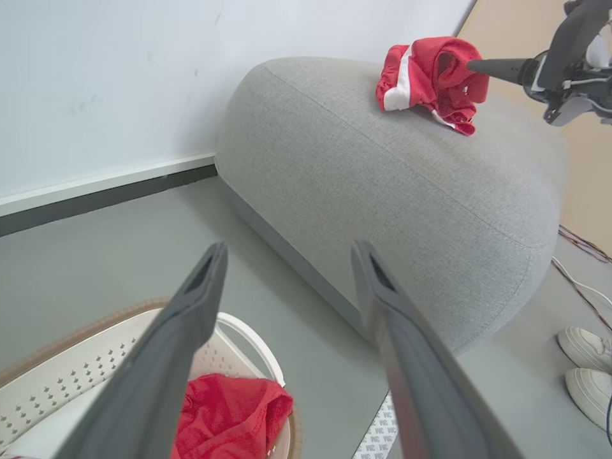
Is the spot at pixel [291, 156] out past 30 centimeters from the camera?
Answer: yes
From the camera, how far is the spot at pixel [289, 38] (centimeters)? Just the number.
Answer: 73.7
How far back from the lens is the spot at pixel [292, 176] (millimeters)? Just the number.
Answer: 524
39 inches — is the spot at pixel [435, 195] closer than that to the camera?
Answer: yes
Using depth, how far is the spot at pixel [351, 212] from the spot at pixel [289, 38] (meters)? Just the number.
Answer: 0.508
